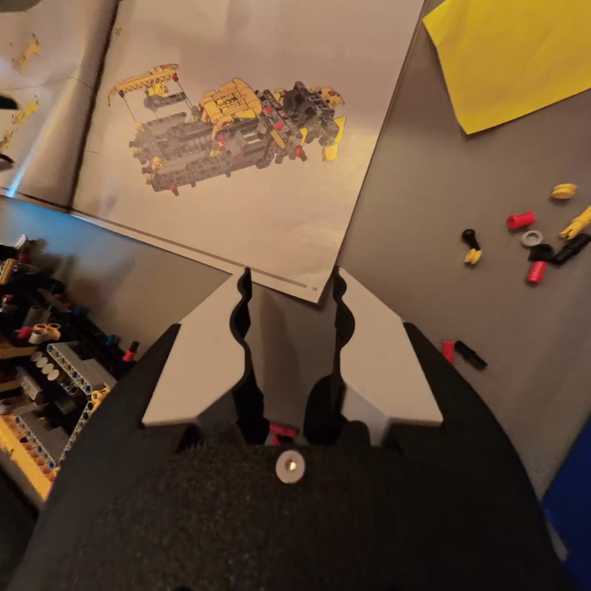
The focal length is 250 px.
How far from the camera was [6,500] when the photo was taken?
9.50 inches

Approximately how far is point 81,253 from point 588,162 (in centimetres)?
35.9

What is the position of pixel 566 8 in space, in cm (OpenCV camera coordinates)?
(13.0, -13.7, 11.9)

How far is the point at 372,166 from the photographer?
0.149 m

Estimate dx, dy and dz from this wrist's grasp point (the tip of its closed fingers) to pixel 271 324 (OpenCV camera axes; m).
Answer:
(-0.015, 0.035, 0.016)

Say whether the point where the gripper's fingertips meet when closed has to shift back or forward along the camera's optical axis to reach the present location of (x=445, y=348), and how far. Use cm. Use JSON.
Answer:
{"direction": "back", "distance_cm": 2.1}

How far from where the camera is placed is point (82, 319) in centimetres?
22.2

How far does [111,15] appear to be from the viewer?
8.59 inches

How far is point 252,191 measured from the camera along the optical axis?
0.173m

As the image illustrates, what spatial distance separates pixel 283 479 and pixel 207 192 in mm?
189

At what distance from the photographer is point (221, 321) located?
94 millimetres

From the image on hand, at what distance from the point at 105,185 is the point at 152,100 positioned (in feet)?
0.265

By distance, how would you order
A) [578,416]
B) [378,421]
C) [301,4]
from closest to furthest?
1. [378,421]
2. [578,416]
3. [301,4]

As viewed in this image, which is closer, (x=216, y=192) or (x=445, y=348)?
(x=445, y=348)

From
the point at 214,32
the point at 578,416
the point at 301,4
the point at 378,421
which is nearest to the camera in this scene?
the point at 378,421

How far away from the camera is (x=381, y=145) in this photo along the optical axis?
148mm

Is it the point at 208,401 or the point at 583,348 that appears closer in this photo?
the point at 208,401

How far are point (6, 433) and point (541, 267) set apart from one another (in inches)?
14.08

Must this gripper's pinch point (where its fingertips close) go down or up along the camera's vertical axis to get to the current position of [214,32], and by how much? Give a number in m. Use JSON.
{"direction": "up", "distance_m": 0.182}

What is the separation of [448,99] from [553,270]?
0.346 feet

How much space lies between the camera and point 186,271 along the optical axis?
0.632 feet

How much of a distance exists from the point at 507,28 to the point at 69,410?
0.364 metres

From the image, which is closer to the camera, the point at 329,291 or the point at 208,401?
the point at 208,401

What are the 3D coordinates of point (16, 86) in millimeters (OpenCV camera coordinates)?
(-297, -223, 264)

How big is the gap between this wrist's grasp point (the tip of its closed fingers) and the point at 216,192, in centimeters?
8.9

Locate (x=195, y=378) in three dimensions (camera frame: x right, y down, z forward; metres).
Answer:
(-0.029, 0.024, 0.072)

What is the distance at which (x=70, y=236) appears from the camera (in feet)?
0.786
